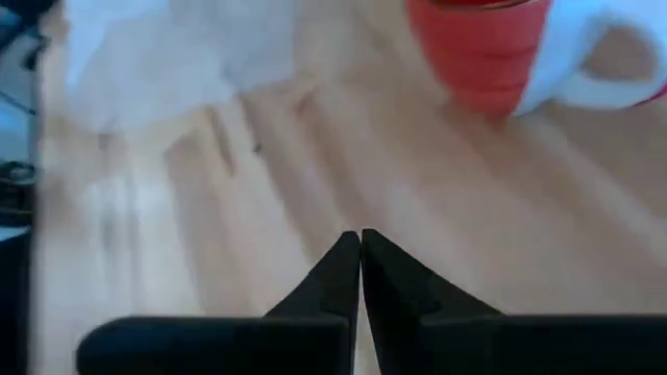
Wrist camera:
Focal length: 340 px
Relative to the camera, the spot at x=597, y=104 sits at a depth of 17.1 centimetres.
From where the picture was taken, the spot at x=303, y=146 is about 25.1 centimetres away.
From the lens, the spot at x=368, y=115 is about 23.5 centimetres away.
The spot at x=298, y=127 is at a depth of 25.8 centimetres.
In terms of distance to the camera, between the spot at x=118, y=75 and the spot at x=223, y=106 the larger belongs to the spot at x=118, y=75.
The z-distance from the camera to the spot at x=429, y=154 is 20.7 centimetres.
